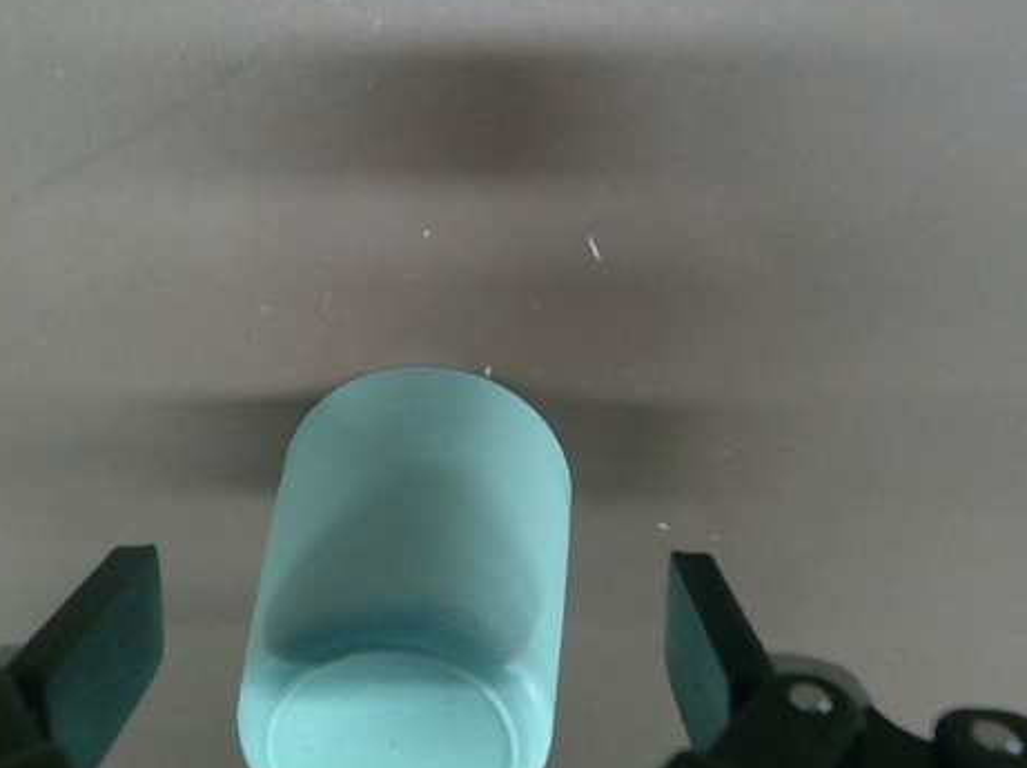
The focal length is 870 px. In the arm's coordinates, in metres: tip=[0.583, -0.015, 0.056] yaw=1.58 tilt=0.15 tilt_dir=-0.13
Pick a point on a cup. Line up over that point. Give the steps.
Cup: at (408, 615)
Spot straight below the gripper: (423, 573)
Offset right in the picture: about -0.001 m
Offset up in the picture: about 0.005 m, ignoring height (the point only appears below the landing spot because of the viewpoint)
Picture right, in the arm's axes = (cos(yaw), sin(yaw)) = (cos(1.58), sin(1.58)) = (-0.009, 1.000)
Picture up, in the arm's axes = (-sin(yaw), cos(yaw)) = (-1.000, -0.009)
Move = offset right * picture right + offset up * picture up = -0.001 * (-0.009, 1.000) + 0.005 * (-1.000, -0.009) = (-0.005, -0.001) m
Goal = tip + move = (0.583, -0.015) + (-0.005, -0.001) = (0.578, -0.016) m
Length of the move = sqrt((-0.005)^2 + (-0.001)^2) = 0.005 m
Lined up before moving (within 0.02 m)? 0.005 < 0.02, so yes
